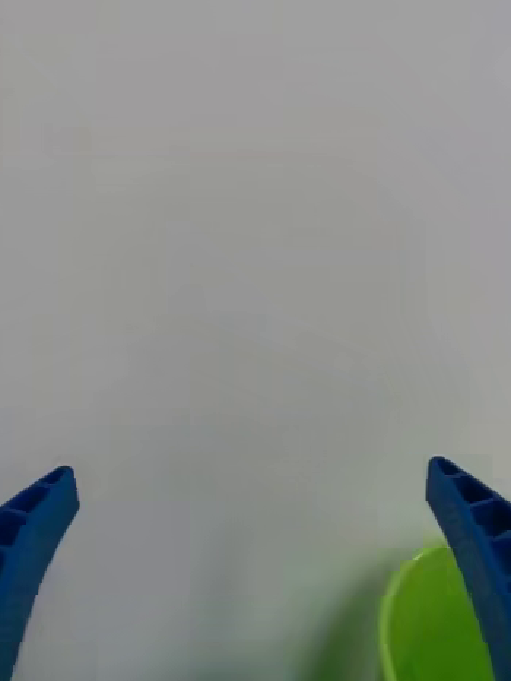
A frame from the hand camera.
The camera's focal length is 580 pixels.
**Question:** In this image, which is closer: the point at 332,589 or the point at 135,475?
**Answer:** the point at 135,475

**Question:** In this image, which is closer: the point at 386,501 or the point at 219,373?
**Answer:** the point at 219,373

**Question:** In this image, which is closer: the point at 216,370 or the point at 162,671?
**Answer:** the point at 216,370

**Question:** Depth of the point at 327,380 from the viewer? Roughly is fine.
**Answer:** 0.24 m

